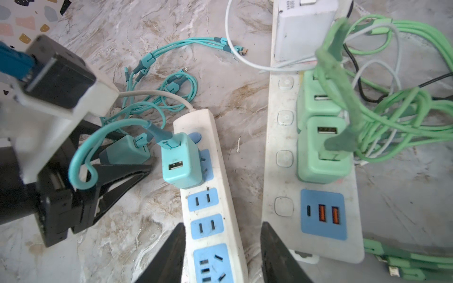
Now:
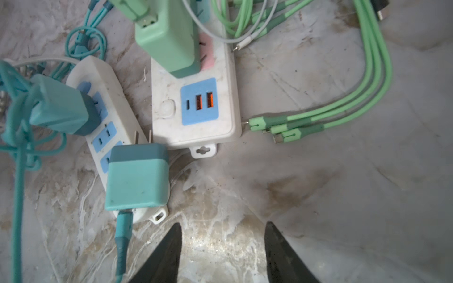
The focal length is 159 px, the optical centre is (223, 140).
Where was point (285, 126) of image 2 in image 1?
[408, 263]
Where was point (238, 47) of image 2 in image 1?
[359, 165]
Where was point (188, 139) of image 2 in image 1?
[309, 250]
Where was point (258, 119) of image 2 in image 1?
[374, 244]
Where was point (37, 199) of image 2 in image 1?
[84, 232]
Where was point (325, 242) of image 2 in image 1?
out of view
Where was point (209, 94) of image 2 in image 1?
[333, 208]
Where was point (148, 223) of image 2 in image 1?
out of view
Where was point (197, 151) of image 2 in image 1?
[295, 251]
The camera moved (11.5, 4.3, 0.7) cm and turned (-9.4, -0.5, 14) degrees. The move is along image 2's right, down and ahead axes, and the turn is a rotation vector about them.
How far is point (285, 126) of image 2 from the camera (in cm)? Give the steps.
Match in image 1: (408, 263)
Lens distortion: small, but non-square pixels can throw off triangulation
Depth ≈ 13.0 cm
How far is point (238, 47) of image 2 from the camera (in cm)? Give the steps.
Match in image 1: (359, 165)
Lens distortion: small, but non-square pixels can throw off triangulation
Depth ≈ 14.1 cm
